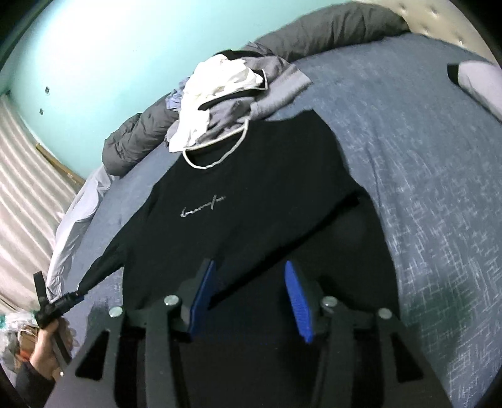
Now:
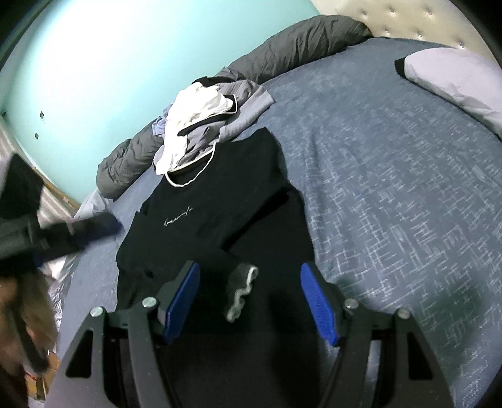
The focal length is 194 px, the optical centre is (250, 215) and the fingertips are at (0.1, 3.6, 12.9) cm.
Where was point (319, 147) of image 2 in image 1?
[384, 144]
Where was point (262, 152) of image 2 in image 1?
[312, 139]
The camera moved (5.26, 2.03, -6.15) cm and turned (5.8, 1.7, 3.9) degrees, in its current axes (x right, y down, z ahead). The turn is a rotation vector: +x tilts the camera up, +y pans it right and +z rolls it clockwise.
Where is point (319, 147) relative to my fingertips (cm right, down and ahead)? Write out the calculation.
Match in image 1: (384, 144)
Lens distortion: too large to triangulate
Depth ~ 25.9 cm
Right of the camera ~ 10.1 cm
Down from the camera ~ -9.9 cm
From the fingertips = (right, down, depth) - fingertips = (10.1, -9.9, 25.9) - (0.1, 3.6, 12.9) = (10.0, -13.5, 13.0) cm
Would the fingertips close on that exact spot? no
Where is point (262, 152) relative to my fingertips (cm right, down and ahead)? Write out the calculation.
Match in image 1: (312, 139)
Lens distortion: too large to triangulate
Depth ~ 29.8 cm
Right of the camera ~ 2.0 cm
Down from the camera ~ -10.1 cm
From the fingertips = (right, down, depth) - fingertips = (2.0, -10.1, 29.8) - (0.1, 3.6, 12.9) = (1.9, -13.7, 16.9) cm
Would the fingertips close on that exact spot? no
